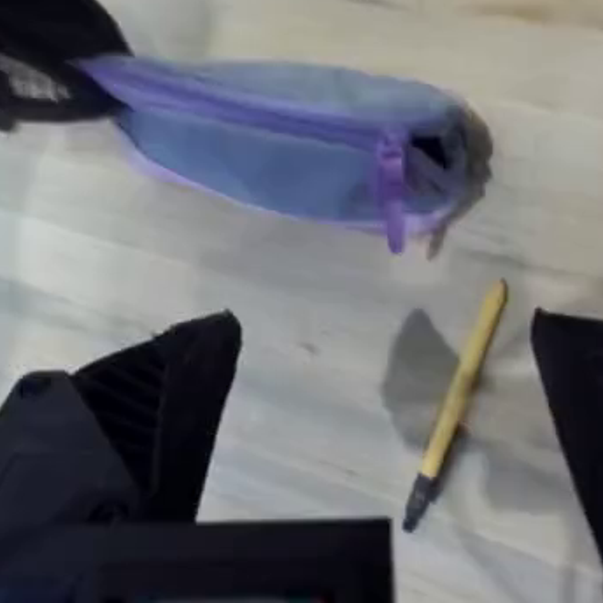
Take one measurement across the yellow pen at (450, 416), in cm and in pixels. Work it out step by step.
Real size ~ 14.6 cm
Edges: (409, 529), (500, 281)
Size in the image = sqrt((500 - 409)**2 + (529 - 281)**2) = 264 px
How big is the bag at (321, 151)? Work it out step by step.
Real size ~ 19.1 cm
Edges: (120, 114), (468, 178)
Size in the image = sqrt((468 - 120)**2 + (178 - 114)**2) = 354 px
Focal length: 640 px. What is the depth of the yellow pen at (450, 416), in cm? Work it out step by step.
Depth = focal length * real size / size in the image = 640 * 14.6 / 264 = 35.4 cm
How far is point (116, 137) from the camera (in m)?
0.429
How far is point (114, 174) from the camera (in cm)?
42.7
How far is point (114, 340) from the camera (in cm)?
42.0
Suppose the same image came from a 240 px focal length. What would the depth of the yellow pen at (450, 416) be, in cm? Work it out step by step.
Depth = focal length * real size / size in the image = 240 * 14.6 / 264 = 13.3 cm
